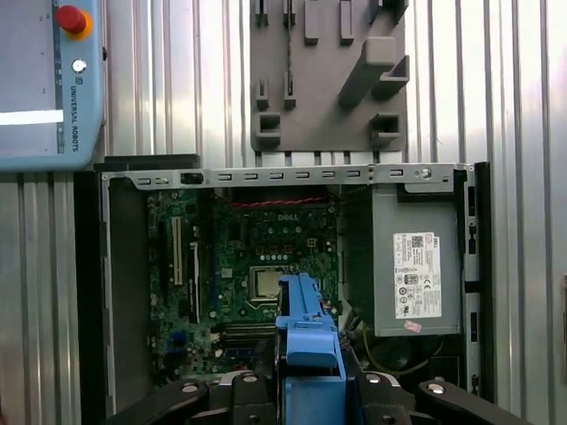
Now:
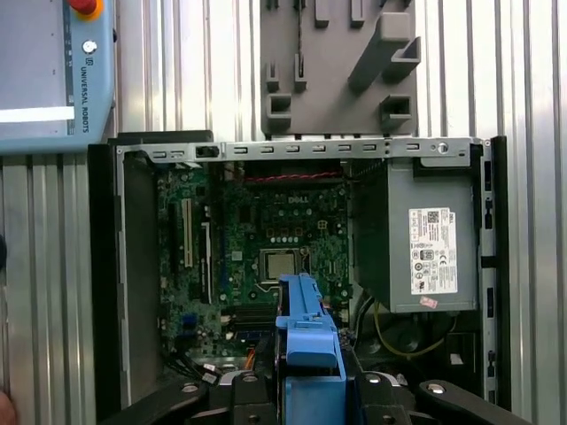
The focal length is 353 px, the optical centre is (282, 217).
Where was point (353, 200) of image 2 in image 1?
[342, 217]
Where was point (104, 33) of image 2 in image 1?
[93, 52]
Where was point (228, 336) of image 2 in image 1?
[217, 353]
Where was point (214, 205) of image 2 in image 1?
[203, 225]
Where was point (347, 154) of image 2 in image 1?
[331, 180]
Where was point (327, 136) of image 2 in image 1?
[317, 154]
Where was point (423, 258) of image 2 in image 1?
[407, 282]
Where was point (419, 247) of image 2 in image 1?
[403, 272]
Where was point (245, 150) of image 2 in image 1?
[229, 176]
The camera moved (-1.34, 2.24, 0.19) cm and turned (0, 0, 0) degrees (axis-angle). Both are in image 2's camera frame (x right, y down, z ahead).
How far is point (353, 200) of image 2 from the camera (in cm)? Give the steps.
Match in image 1: (342, 217)
Lens distortion: small
With the camera's turn undone = (342, 217) rotated by (0, 0, 0) degrees = (342, 217)
Shift in y = 217 − 200 = 17 px
Pixels from centre = 217 − 217 = 0 px
Depth = (focal length × move down − pixels from centre × move ahead) ÷ shift = (353 × 2.24 − 0 × 0.19) ÷ 17 = (790.72 − 0) ÷ 17 = 790.72 ÷ 17 = 46.5 cm
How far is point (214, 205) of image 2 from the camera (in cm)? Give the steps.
Match in image 1: (203, 225)
Lens distortion: small
With the camera's turn undone = (203, 225) rotated by (0, 0, 0) degrees = (203, 225)
Shift in y = 225 − 205 = 20 px
Pixels from centre = 225 − 217 = 8 px
Depth = (focal length × move down − pixels from centre × move ahead) ÷ shift = (353 × 2.24 − 8 × 0.19) ÷ 20 = (790.72 − 1.52) ÷ 20 = 789.2 ÷ 20 = 39.5 cm
